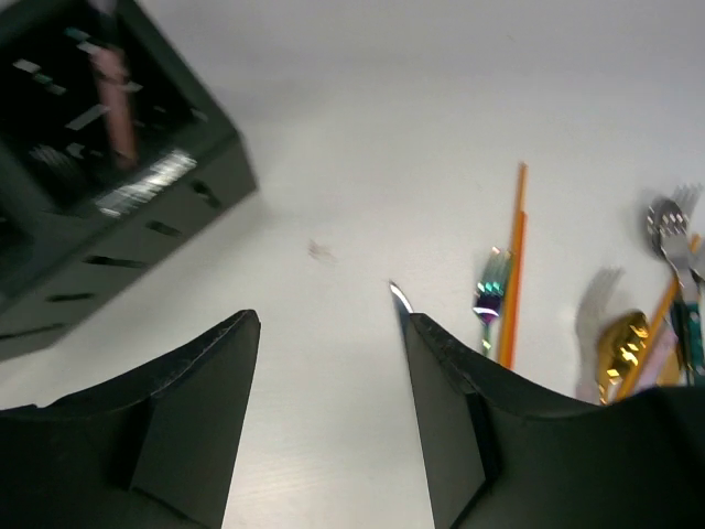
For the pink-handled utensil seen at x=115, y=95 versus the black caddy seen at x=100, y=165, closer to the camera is the pink-handled utensil.
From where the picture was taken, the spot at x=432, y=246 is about 34.1 cm away.
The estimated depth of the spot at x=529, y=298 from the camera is 35.0 cm.
